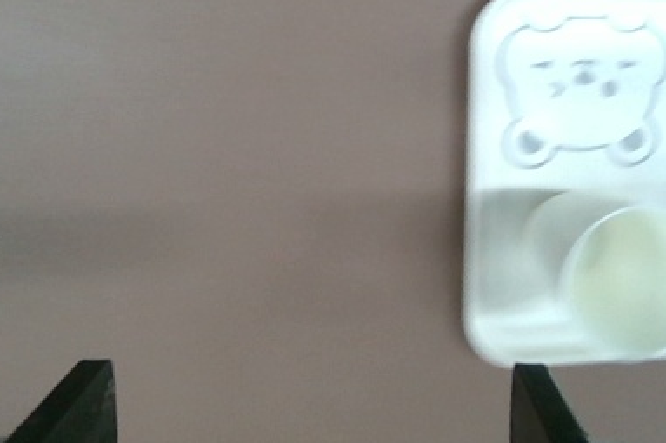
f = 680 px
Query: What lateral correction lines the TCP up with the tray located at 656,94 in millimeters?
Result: right by 187 millimeters
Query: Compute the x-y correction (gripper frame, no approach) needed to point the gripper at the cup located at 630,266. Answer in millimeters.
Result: right by 174 millimeters; down by 31 millimeters
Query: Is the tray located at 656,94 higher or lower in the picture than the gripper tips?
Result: higher
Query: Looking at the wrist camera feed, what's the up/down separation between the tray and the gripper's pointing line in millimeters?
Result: up by 71 millimeters
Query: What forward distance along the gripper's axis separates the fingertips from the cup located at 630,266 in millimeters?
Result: 234 millimeters
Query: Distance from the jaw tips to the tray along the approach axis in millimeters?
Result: 238 millimeters
